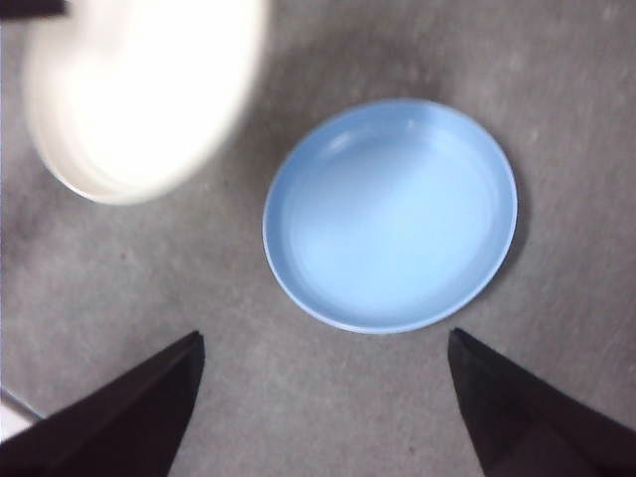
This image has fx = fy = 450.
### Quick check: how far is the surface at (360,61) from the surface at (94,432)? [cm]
44.3 cm

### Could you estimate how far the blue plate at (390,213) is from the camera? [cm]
37.4 cm

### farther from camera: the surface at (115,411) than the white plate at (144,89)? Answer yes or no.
no

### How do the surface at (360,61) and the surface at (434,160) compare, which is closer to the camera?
the surface at (434,160)

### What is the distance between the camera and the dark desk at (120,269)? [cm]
43.2 cm

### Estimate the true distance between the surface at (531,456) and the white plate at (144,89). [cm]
29.8 cm

